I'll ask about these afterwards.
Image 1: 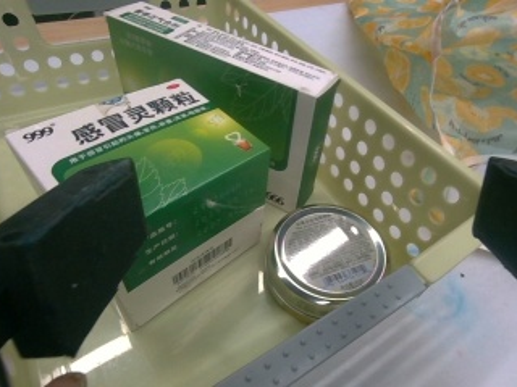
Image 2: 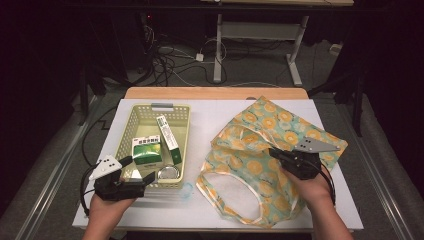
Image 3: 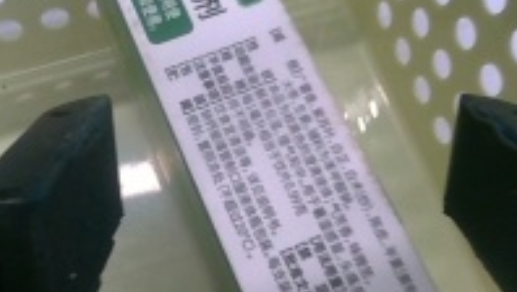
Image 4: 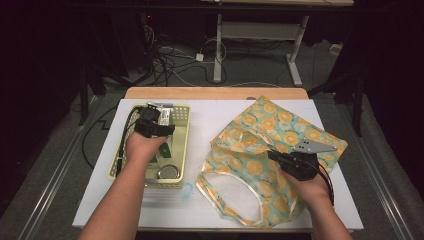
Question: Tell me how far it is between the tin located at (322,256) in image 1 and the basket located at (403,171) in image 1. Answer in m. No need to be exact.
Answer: 0.06

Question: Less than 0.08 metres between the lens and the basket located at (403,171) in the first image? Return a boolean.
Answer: false

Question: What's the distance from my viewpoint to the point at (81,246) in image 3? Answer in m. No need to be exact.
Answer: 0.09

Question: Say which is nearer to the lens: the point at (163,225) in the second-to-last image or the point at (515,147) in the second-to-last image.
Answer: point at (515,147) in the second-to-last image

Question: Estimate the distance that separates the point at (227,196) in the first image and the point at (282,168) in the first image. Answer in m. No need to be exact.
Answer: 0.06

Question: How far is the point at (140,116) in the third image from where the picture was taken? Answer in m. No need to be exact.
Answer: 0.19

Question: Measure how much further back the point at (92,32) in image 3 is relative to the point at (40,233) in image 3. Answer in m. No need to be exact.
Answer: 0.12

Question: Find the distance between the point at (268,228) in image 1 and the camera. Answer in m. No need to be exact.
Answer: 0.23

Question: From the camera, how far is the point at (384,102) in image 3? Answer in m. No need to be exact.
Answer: 0.20

